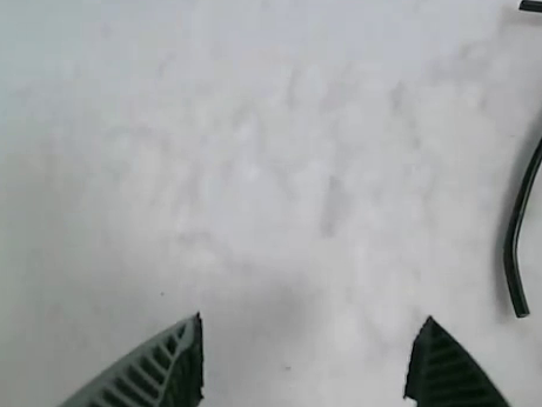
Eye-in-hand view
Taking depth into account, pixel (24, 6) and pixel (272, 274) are 13.7 centimeters apart.
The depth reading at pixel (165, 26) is 18.8 centimeters.
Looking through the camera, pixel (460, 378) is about 10.2 centimeters away.
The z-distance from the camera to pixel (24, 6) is 19.5 centimeters.
